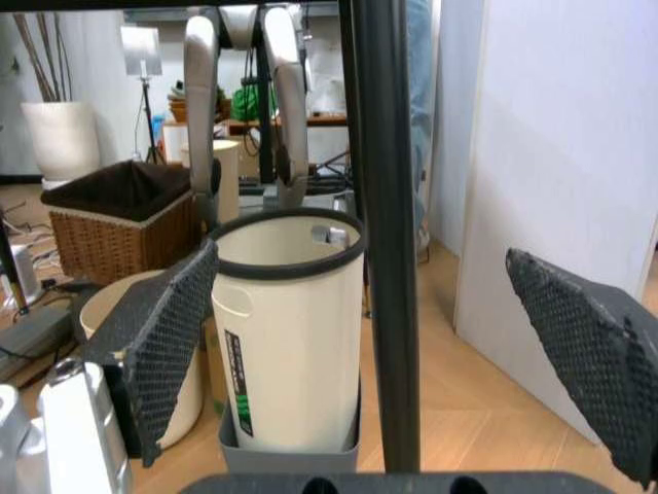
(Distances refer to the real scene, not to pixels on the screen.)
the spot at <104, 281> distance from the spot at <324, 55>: 1.96 m
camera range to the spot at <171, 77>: 2.53 m
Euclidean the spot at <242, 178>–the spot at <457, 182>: 1.32 m
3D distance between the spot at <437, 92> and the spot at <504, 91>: 0.80 m
